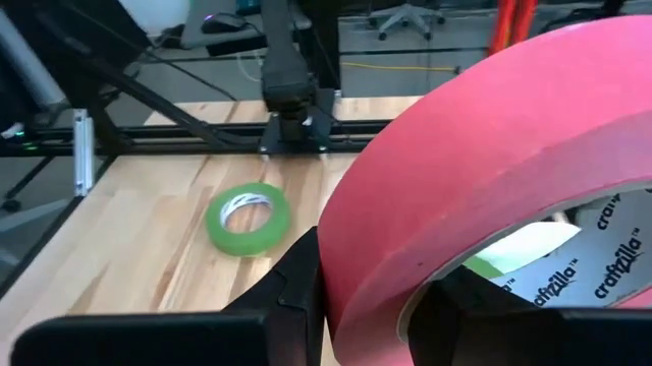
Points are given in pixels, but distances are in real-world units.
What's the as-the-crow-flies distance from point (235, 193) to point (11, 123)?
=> about 21.5 in
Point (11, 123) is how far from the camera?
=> about 26.5 in
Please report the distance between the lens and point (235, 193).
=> about 20.8 in
